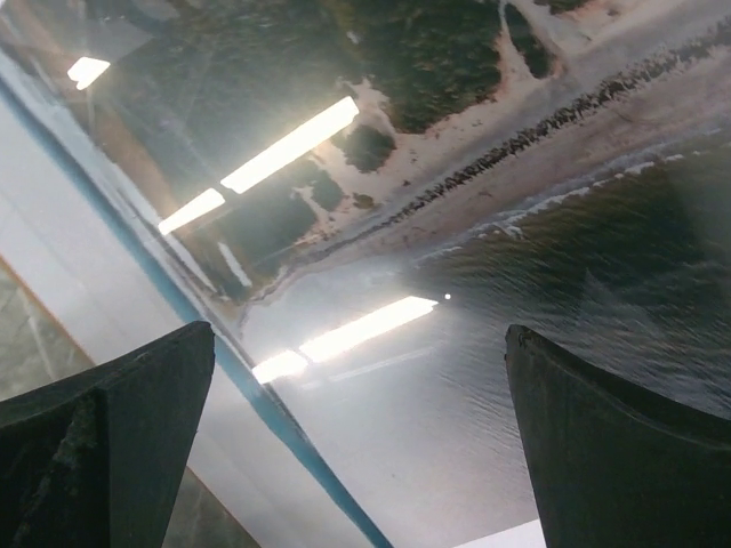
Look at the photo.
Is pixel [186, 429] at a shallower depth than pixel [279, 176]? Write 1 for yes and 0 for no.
1
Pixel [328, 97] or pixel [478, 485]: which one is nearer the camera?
Pixel [328, 97]
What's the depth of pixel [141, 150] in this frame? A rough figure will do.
About 18 cm
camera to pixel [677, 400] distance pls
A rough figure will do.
About 17 cm
